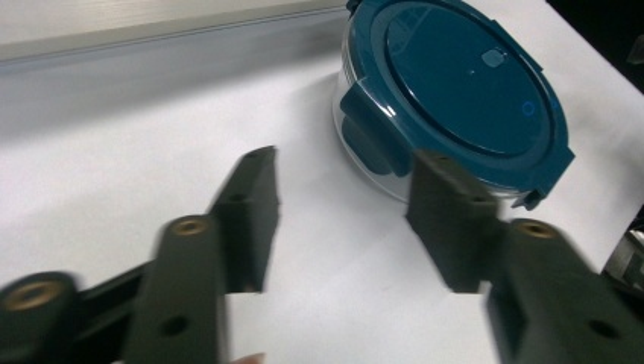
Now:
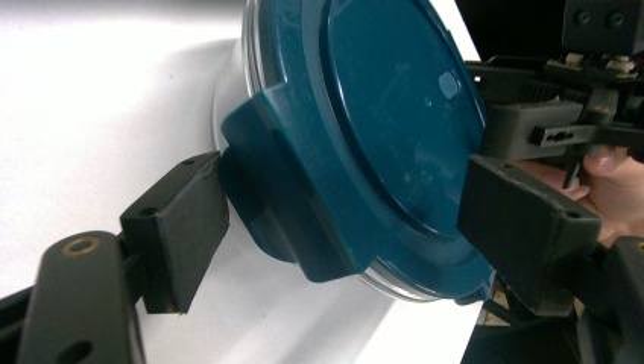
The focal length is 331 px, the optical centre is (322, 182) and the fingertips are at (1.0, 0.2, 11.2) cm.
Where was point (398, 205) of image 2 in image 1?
[451, 132]
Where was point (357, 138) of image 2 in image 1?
[416, 99]
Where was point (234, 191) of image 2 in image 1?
[356, 143]
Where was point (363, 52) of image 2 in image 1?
[415, 52]
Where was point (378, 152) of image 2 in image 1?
[432, 103]
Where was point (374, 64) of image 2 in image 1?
[424, 57]
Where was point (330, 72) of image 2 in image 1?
[392, 67]
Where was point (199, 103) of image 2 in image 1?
[324, 113]
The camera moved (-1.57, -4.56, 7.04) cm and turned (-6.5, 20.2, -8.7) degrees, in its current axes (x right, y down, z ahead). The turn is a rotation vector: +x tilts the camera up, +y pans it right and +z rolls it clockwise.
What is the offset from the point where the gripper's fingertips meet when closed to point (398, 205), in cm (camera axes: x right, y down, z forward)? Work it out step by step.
Match in image 1: (451, 132)
Lens distortion: small
With the camera's turn undone = (451, 132) rotated by (6.5, -20.2, 8.7) degrees = (338, 108)
Parallax in y = 108 − 205 = -97 px
Pixels from centre = 108 − 182 = -74 px
Depth = (focal length × move down − pixels from centre × move ahead) / parallax = (331 × (-4.56) − (-74) × 7.04) / (-97) = (-1509.36 − (-520.96)) / (-97) = -988.4 / (-97) = 10.2 cm
Right of the camera = (x − centre x) × depth / focal length = (398 − 322) × 10.2 / 331 = 2.3 cm
Down from the camera = (y − centre y) × depth / focal length = (205 − 182) × 10.2 / 331 = 0.7 cm
Offset = (right, down, depth) − fingertips = (2.3, 0.7, 10.2) − (1.0, 0.2, 11.2) = (1.3, 0.5, -1.0) cm
Would closing now pinch that exact spot? yes
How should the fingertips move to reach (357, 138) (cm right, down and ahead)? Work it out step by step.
Match in image 1: (416, 99)
Lens distortion: small
With the camera's turn undone = (416, 99) rotated by (6.5, -20.2, 8.7) degrees = (312, 68)
Parallax in y = 68 − 138 = -70 px
Pixels from centre = 68 − 182 = -114 px
Depth = (focal length × move down − pixels from centre × move ahead) / parallax = (331 × (-4.56) − (-114) × 7.04) / (-70) = (-1509.36 − (-802.56)) / (-70) = -706.8 / (-70) = 10.1 cm
Right of the camera = (x − centre x) × depth / focal length = (357 − 322) × 10.1 / 331 = 1.1 cm
Down from the camera = (y − centre y) × depth / focal length = (138 − 182) × 10.1 / 331 = -1.3 cm
Offset = (right, down, depth) − fingertips = (1.1, -1.3, 10.1) − (1.0, 0.2, 11.2) = (0.1, -1.5, -1.1) cm
Would closing now pinch that exact spot? maybe
